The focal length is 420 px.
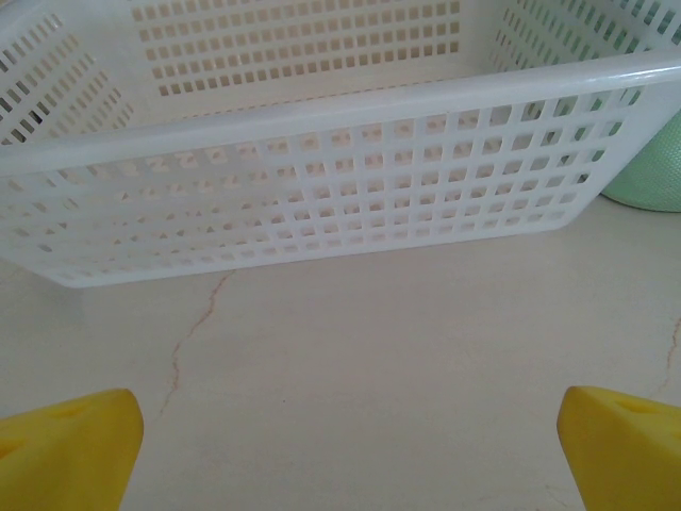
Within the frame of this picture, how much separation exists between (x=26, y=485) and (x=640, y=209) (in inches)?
10.36

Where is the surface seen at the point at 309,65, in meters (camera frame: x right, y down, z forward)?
(-0.026, -0.154, 0.339)

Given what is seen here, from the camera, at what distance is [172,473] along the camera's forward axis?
158 millimetres

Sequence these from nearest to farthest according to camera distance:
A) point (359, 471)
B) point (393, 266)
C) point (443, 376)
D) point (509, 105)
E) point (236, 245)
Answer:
point (509, 105) < point (359, 471) < point (443, 376) < point (236, 245) < point (393, 266)

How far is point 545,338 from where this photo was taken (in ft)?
0.579

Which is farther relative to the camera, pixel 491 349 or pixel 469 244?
pixel 469 244

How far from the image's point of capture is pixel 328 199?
0.537 feet

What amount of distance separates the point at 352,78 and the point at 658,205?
0.749 ft

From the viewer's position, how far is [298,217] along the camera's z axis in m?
0.183

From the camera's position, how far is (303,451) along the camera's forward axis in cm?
15.8

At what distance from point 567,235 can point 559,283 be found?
0.107 feet

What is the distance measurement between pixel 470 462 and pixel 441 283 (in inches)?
3.18

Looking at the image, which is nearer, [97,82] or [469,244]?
[469,244]

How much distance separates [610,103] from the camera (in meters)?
0.129

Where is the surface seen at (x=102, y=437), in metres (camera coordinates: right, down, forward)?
(-0.047, 0.036, 0.082)

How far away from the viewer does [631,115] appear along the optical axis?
0.134 metres

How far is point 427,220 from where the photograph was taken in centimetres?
18.9
